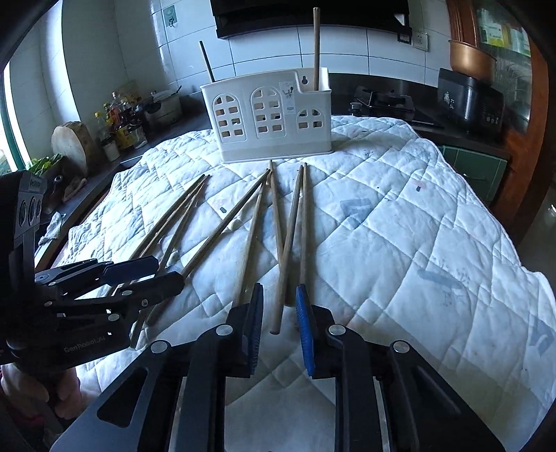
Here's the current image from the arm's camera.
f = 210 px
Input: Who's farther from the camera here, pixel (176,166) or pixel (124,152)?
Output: Pixel (124,152).
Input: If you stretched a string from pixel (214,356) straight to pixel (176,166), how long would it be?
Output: 0.411 m.
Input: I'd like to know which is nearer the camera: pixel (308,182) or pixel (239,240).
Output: Pixel (239,240).
